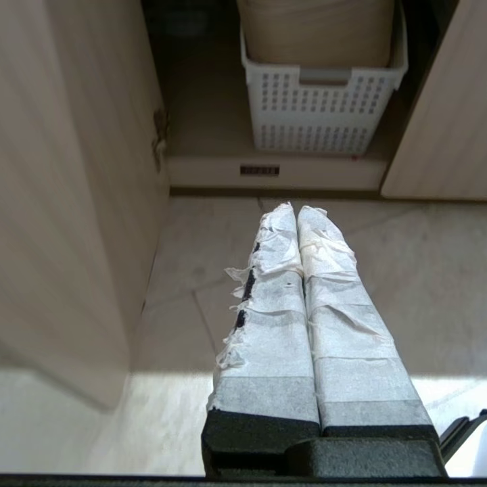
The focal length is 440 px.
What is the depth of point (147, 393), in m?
0.690
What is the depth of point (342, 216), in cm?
85.8
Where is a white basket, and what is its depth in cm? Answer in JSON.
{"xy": [316, 107], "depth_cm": 72.6}
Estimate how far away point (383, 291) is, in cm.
77.9
